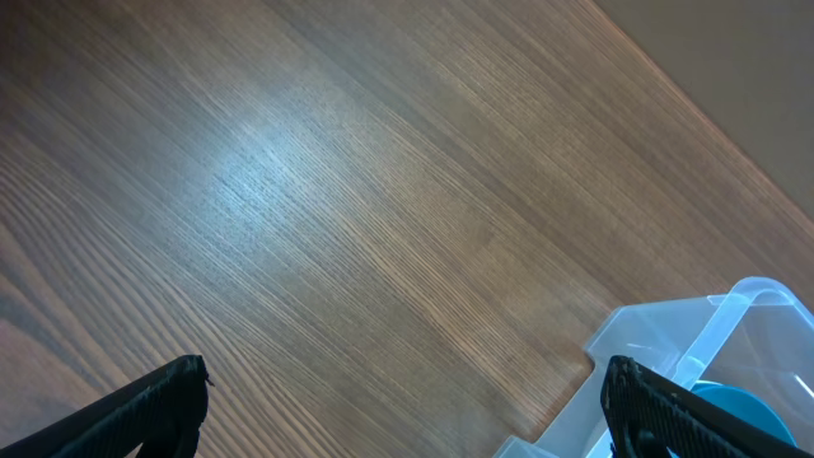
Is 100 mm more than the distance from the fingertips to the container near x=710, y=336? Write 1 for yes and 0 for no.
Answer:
0
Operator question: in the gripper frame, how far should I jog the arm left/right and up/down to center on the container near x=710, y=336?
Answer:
right by 191 mm and down by 102 mm
